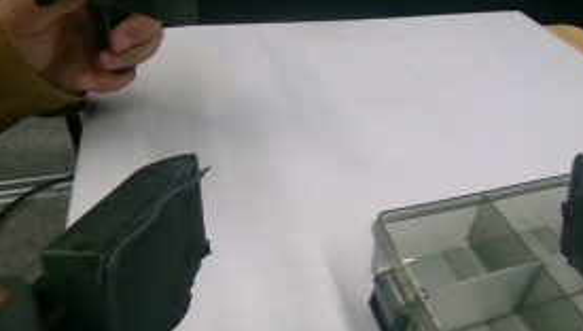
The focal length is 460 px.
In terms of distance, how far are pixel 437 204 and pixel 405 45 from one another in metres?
0.283

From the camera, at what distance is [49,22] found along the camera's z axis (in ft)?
0.984

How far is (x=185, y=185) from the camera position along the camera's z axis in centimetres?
8.5

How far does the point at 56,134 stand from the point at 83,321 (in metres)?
1.565

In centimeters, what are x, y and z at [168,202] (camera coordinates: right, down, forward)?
(-2.0, 0.6, 7.9)

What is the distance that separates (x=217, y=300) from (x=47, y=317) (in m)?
0.180

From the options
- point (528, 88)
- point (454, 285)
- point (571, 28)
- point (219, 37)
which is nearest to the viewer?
point (454, 285)

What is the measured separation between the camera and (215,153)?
0.328m

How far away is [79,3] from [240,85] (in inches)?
5.71

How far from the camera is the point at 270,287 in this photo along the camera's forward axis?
244 millimetres

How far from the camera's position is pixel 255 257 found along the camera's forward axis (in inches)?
10.19

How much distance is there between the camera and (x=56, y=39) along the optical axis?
1.056 feet

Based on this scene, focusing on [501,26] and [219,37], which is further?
[501,26]

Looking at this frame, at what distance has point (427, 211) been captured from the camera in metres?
0.234

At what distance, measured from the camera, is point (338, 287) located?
243 millimetres

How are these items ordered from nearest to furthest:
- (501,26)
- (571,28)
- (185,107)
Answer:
1. (185,107)
2. (501,26)
3. (571,28)

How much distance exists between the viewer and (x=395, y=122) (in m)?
0.364

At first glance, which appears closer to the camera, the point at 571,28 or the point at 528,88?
the point at 528,88

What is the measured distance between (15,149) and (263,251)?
1.378 meters

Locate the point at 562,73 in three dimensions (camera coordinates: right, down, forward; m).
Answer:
(0.278, -0.094, 0.440)

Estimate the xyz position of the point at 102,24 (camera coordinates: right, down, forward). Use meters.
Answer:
(-0.117, -0.089, 0.301)

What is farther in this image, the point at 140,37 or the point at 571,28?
the point at 571,28

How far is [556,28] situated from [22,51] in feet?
1.995
